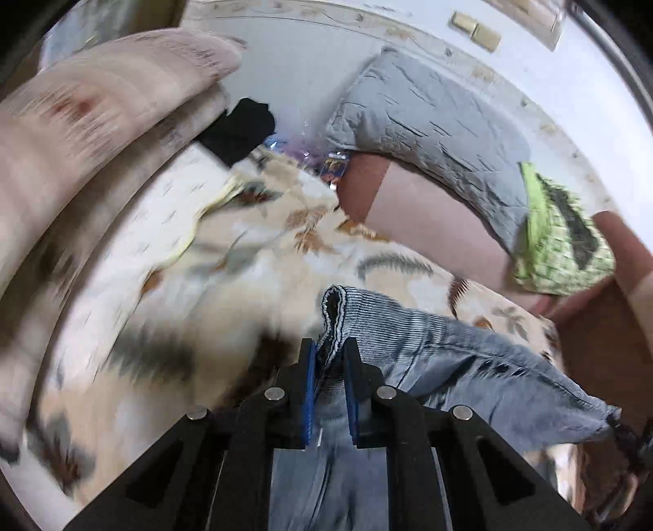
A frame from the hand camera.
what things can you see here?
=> there's a denim garment, leaf-print bedding, a grey quilted pillow, pinkish pillows, a black cloth, a green checked fabric item and a black gripper.
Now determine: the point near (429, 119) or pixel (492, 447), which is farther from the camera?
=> point near (429, 119)
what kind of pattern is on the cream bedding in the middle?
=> it has a print of leaves and ferns in brown and grey tones.
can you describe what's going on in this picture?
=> a black gripper is reaching toward some blue denim on a messy bed with printed bedding, pillows and other fabrics around it.
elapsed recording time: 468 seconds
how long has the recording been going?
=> 468 seconds
